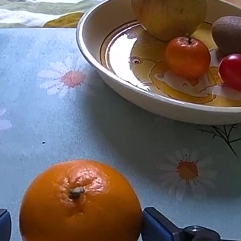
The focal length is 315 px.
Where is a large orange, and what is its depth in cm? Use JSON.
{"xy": [80, 216], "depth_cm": 12.5}
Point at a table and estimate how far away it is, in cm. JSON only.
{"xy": [38, 87], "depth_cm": 26.2}
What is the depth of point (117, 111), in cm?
23.6
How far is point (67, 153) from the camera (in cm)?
21.3
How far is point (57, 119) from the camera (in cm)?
23.5
